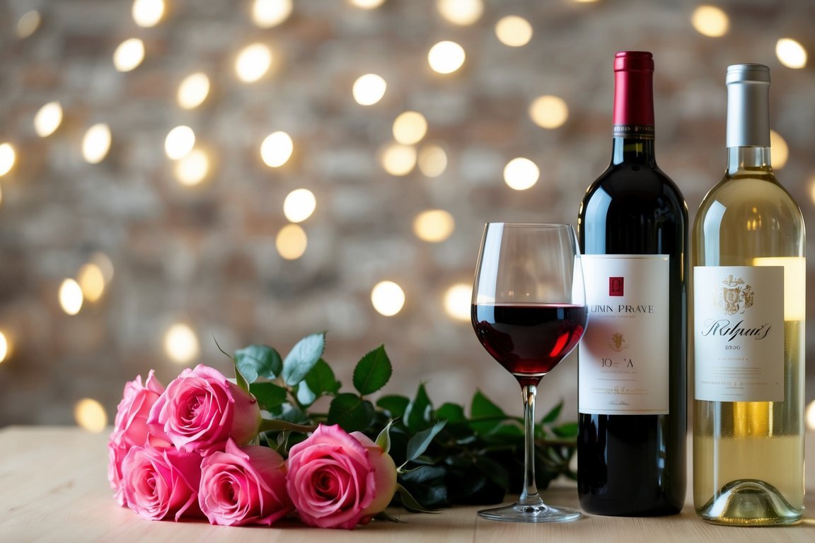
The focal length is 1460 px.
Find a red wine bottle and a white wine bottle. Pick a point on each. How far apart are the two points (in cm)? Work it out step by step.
Red wine bottle: pixel (634, 319), depth ≈ 95.3 cm
White wine bottle: pixel (747, 328), depth ≈ 92.7 cm
Offset in the image plane ≈ 6.9 cm
Depth offset = 95.3 - 92.7 = 2.6 cm
Total distance = √(offset in the image plane² + depth offset²) = √(6.9² + 2.6²) = 7.4 cm
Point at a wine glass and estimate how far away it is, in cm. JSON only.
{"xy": [528, 324], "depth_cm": 94.6}
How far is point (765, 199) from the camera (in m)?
0.939
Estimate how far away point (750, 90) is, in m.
0.941
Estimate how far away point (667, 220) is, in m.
0.962
